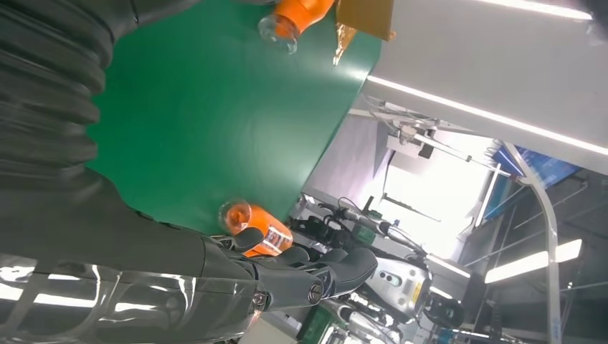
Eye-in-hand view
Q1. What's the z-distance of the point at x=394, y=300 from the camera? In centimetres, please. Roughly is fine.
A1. around 135 cm

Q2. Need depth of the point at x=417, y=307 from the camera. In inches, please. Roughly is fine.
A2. around 52 in

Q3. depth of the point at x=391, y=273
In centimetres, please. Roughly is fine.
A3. around 136 cm

